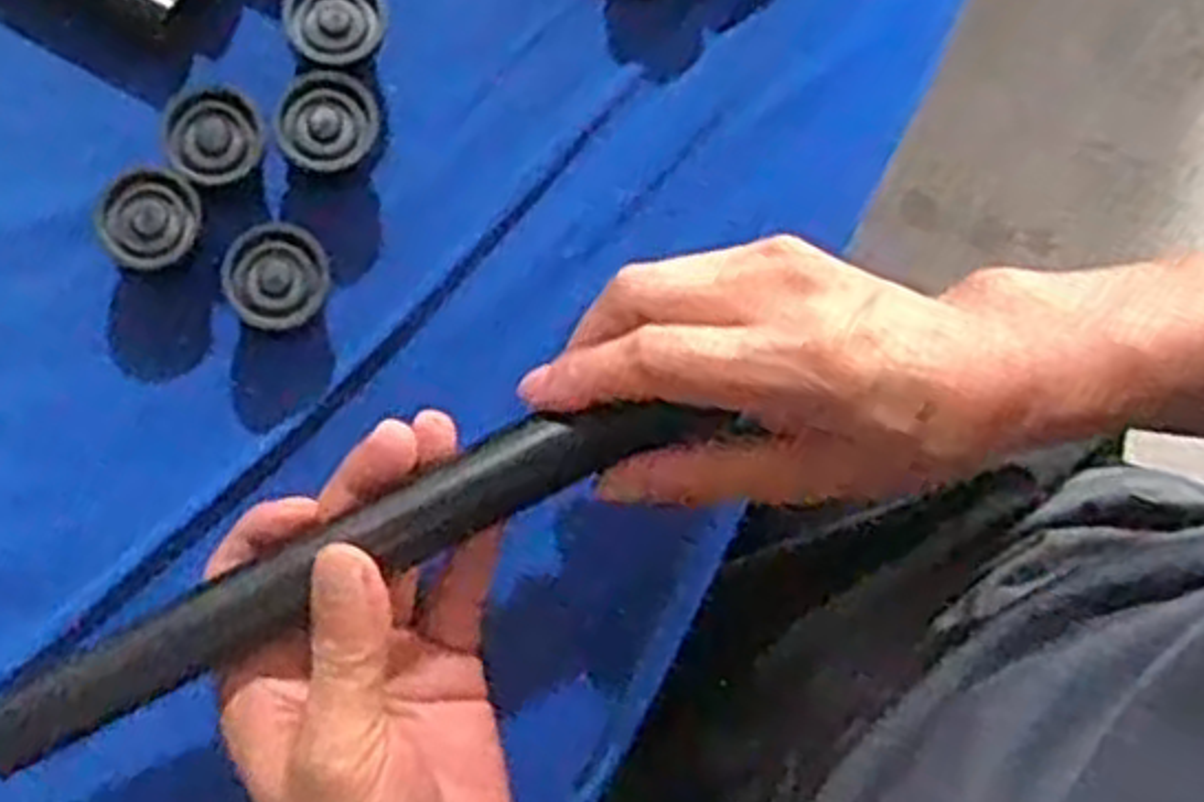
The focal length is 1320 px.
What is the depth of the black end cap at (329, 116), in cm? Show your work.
Opposite edges: (276, 122), (383, 122)
Actual span ≈ 3.7 cm
Span in pixels = 383 - 276 = 107 px
Depth = focal length × actual span / span in pixels = 1320 × 3.7 / 107 = 45.6 cm
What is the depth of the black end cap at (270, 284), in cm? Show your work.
Opposite edges: (220, 278), (332, 278)
Actual span ≈ 3.9 cm
Span in pixels = 332 - 220 = 112 px
Depth = focal length × actual span / span in pixels = 1320 × 3.9 / 112 = 46.0 cm
